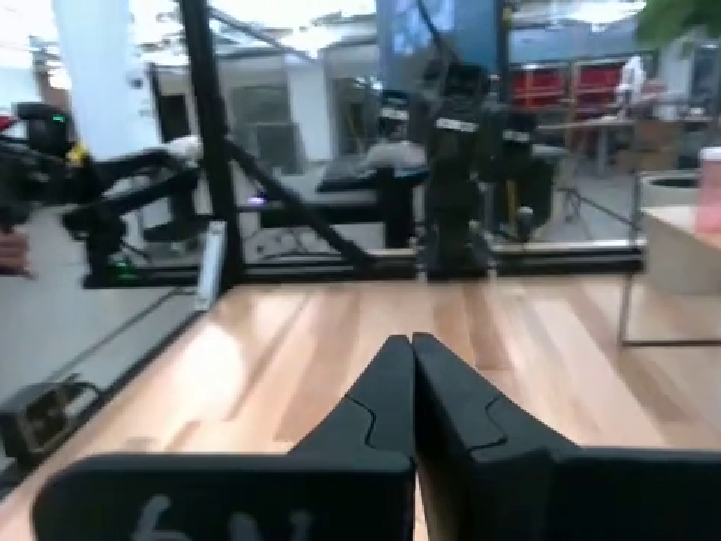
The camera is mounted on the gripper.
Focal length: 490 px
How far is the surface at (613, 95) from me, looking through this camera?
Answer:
152.5 inches.
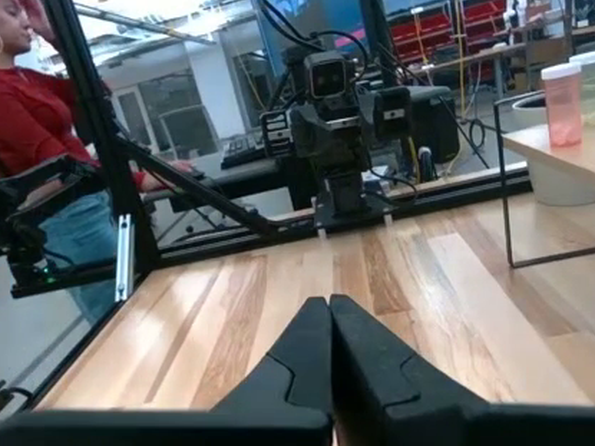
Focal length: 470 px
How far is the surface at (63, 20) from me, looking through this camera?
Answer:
27.1 inches.
